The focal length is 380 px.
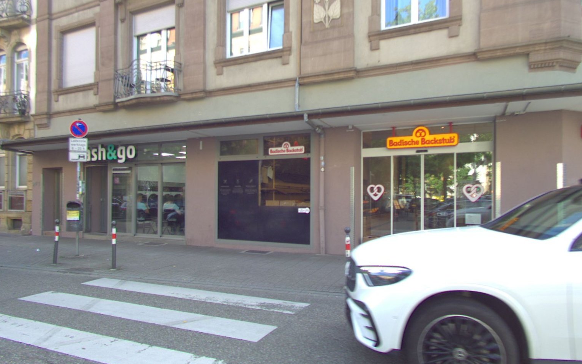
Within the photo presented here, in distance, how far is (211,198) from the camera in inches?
406

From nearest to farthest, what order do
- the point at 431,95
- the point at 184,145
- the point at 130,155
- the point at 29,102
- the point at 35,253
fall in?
the point at 431,95 → the point at 35,253 → the point at 130,155 → the point at 184,145 → the point at 29,102

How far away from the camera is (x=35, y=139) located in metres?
11.7

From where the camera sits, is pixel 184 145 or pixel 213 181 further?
pixel 184 145

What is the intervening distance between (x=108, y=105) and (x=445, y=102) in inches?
395

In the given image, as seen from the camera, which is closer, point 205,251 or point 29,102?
point 205,251

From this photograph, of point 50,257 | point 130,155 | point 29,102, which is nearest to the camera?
point 50,257

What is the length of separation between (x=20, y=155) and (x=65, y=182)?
3.64 meters

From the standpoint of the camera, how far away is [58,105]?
44.0 feet

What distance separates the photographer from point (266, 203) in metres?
9.93

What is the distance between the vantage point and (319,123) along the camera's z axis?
8.69 meters

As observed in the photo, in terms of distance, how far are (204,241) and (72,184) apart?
5.79 metres

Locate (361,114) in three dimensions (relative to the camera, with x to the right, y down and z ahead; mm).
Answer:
(1413, -1323, 7808)

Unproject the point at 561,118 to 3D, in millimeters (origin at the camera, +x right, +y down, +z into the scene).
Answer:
(4986, -1142, 7217)

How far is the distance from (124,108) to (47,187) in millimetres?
4702

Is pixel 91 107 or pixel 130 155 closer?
pixel 130 155

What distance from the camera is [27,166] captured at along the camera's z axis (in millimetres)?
13991

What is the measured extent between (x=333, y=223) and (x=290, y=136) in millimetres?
2281

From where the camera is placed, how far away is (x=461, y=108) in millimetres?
7396

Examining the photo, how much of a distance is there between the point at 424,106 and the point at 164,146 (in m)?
8.31

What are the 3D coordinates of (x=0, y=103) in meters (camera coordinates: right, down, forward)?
(-11.33, -2.96, 14.62)

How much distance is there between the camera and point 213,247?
10149 mm

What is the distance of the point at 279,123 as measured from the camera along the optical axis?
870cm
